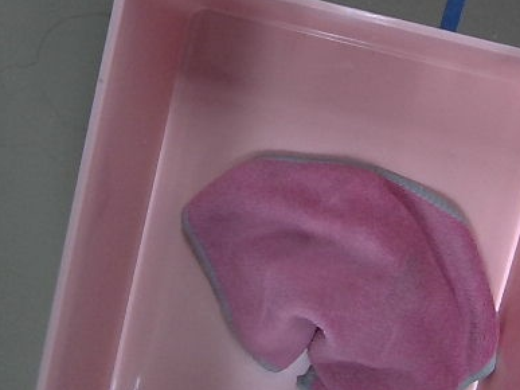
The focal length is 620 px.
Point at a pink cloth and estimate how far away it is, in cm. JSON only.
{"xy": [344, 301], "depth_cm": 31.0}
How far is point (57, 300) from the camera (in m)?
0.28
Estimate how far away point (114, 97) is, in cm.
28.0
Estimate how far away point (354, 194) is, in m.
0.35
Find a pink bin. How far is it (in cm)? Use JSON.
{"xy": [143, 207], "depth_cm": 36.8}
